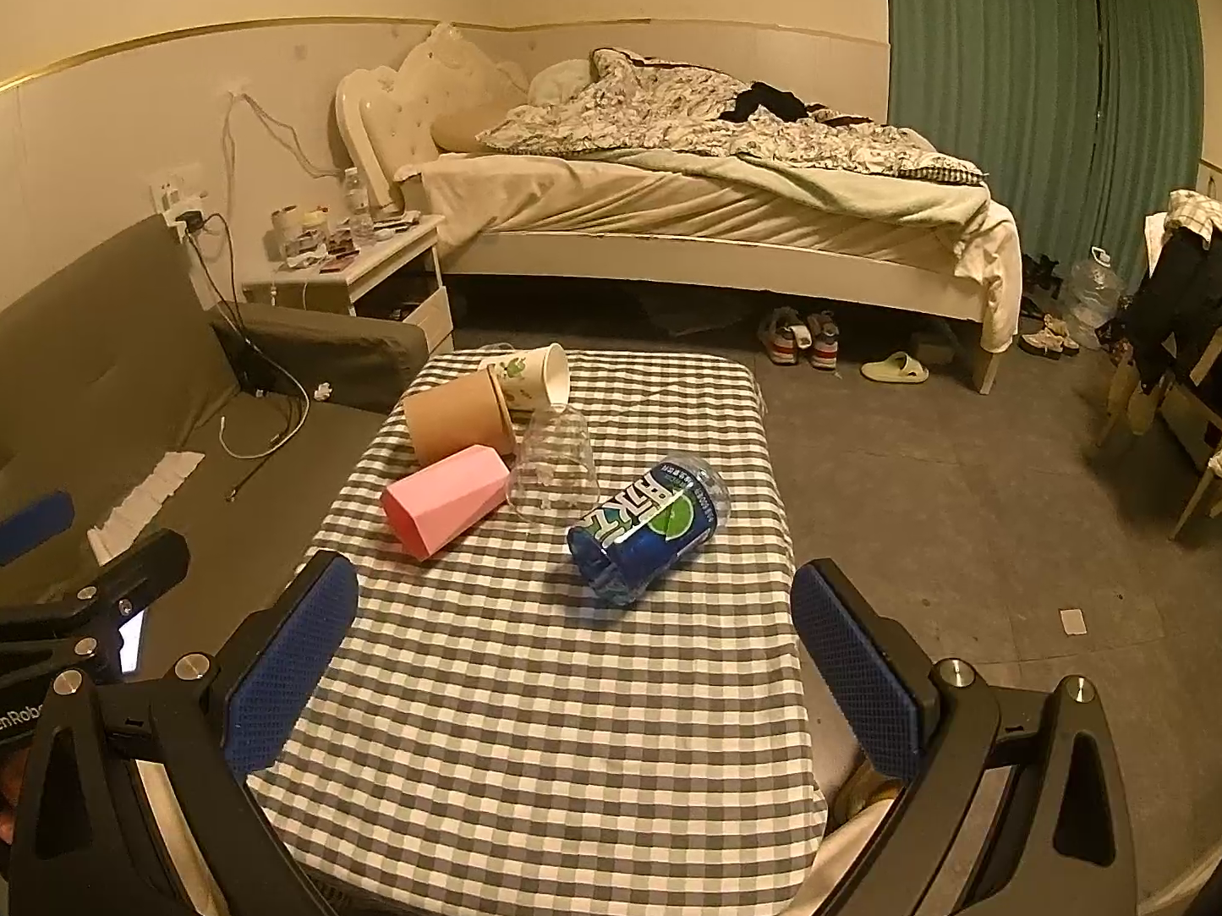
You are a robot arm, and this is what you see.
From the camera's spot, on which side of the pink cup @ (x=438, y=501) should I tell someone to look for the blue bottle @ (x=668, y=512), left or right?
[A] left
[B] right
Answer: [B] right
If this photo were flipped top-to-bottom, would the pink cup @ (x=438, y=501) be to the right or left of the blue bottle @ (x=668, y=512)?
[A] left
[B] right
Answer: [A] left
